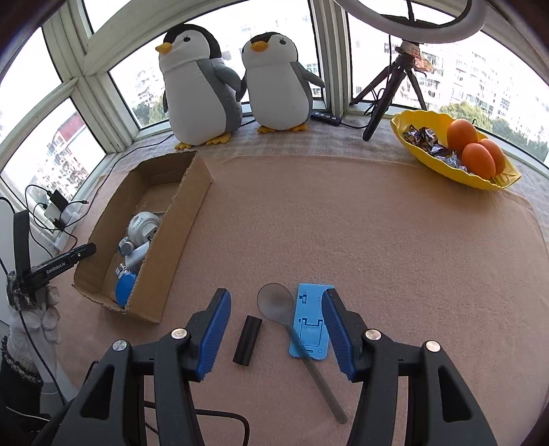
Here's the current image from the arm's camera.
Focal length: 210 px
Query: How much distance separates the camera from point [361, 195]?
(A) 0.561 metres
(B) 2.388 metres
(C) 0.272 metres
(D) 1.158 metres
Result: (C) 0.272 metres
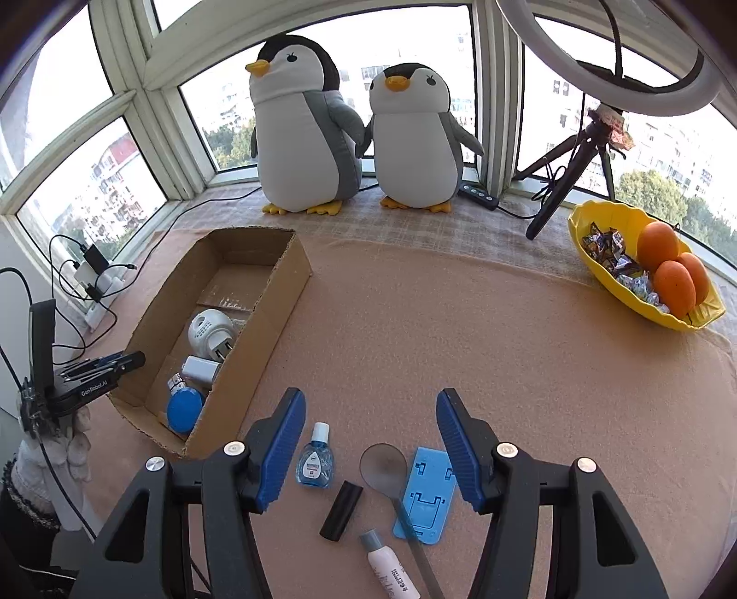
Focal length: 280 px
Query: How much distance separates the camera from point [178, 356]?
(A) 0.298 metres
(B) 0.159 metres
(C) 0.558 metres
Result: (A) 0.298 metres
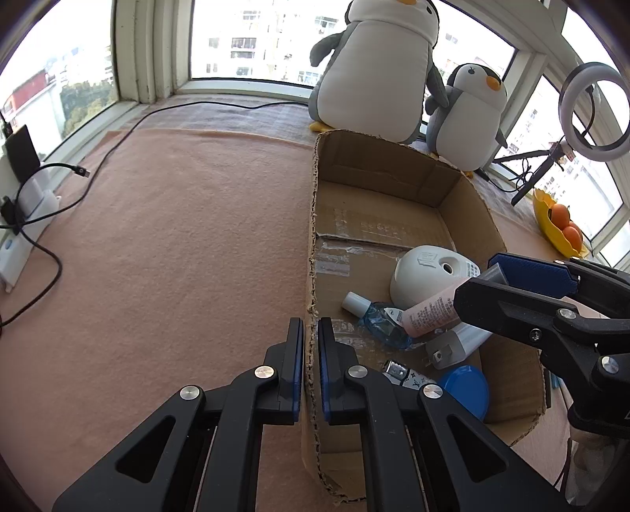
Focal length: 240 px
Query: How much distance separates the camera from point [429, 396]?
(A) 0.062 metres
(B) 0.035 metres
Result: (A) 0.062 metres
